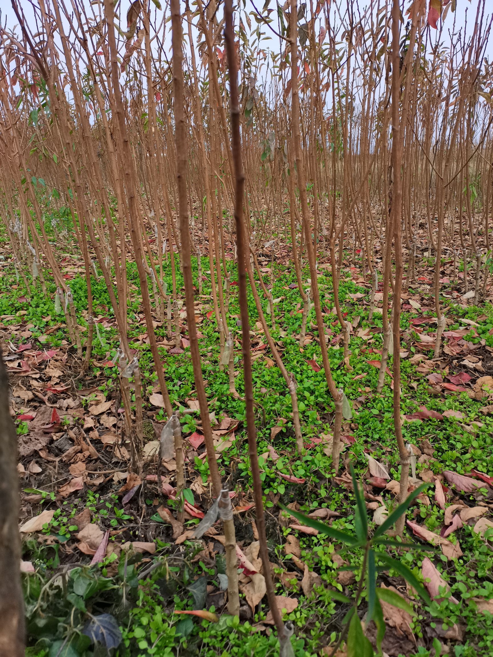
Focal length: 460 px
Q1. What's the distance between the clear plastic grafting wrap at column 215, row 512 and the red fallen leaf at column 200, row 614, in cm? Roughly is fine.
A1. 19 cm.

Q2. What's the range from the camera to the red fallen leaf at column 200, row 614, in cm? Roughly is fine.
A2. 62 cm.

